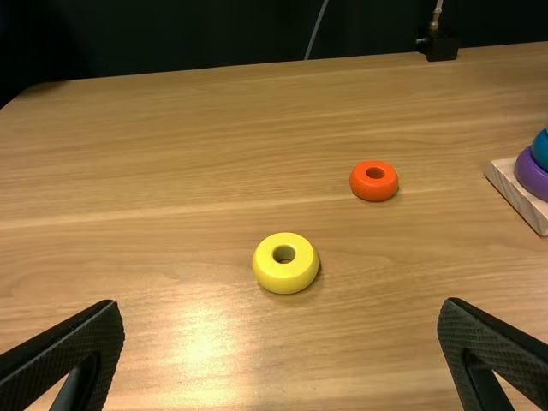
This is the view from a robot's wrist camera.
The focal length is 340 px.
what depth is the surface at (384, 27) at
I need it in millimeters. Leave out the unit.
587
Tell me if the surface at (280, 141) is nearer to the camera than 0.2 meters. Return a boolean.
False
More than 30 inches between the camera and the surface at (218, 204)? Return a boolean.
False
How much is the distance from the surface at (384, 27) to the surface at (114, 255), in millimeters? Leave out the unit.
573
